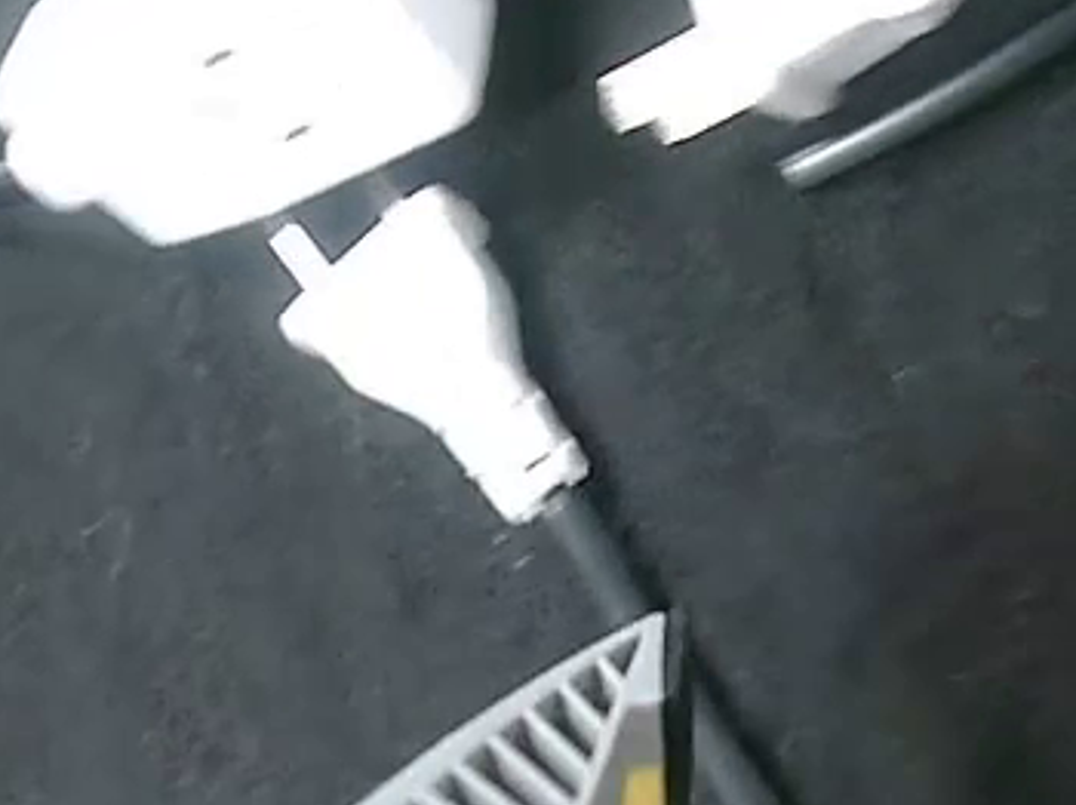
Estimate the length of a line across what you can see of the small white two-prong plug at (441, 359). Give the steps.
True size: about 3.9 cm
Endpoints: (358, 244), (542, 498)
Apparent size = sqrt((542 - 358)^2 + (498 - 244)^2) = 314 px
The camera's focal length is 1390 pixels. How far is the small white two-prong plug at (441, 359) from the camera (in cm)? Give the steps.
Distance from the camera = focal length * true size / apparent size = 1390 * 3.9 / 314 = 17.3 cm
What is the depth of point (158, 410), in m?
0.190
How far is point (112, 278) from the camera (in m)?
0.196
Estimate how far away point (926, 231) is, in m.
0.156
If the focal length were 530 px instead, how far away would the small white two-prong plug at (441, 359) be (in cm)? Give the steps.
Distance from the camera = focal length * true size / apparent size = 530 * 3.9 / 314 = 6.6 cm
